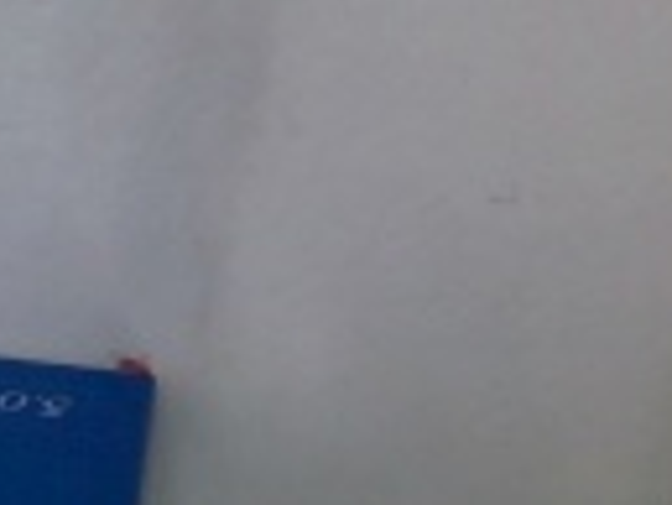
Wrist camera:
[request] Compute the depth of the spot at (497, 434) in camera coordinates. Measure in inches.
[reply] Roughly 12.2 inches.
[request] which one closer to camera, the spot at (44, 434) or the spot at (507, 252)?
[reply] The spot at (44, 434).
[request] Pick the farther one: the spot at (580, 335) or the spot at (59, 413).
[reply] The spot at (580, 335).
